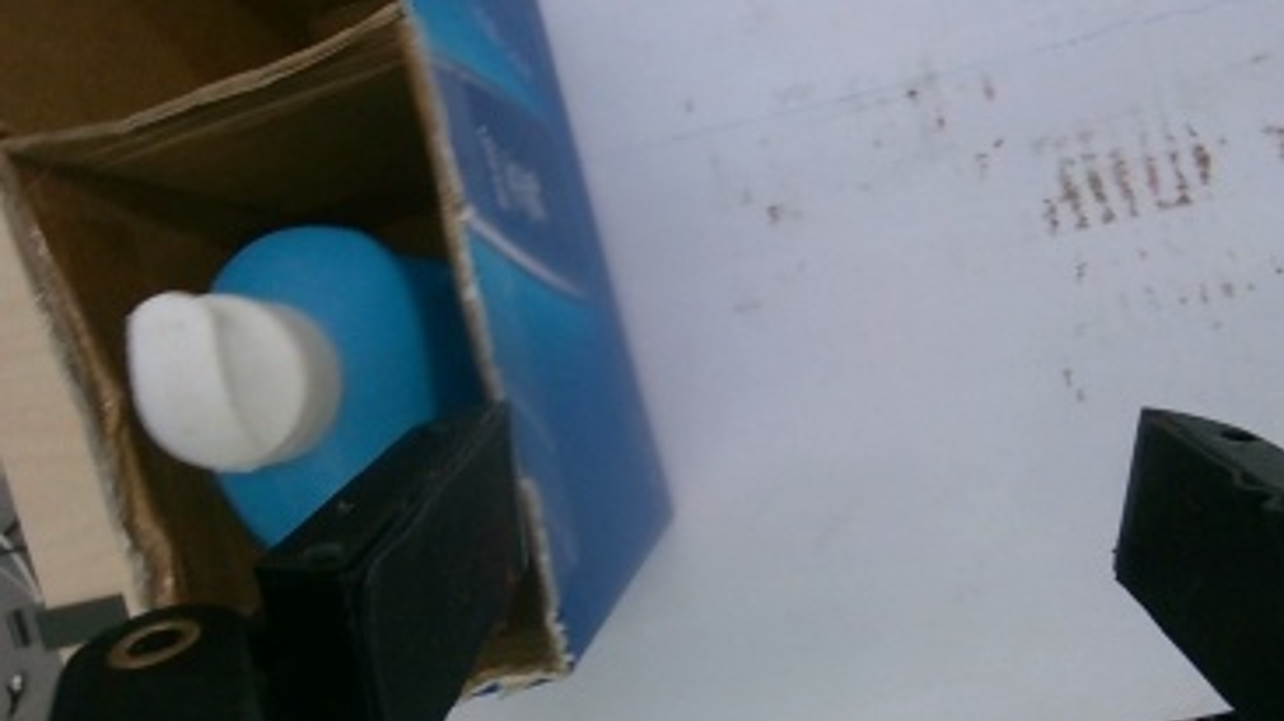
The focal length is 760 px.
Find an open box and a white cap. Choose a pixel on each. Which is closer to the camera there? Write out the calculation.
Open box: at (526, 271), depth: about 20.6 cm
White cap: at (229, 379), depth: about 13.4 cm
Compare the depths: 13.4 < 20.6
Closer to the camera: white cap
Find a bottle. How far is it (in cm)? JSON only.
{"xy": [341, 369], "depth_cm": 15.6}
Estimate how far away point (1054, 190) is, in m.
0.321
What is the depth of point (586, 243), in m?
0.299
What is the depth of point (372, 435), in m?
0.162
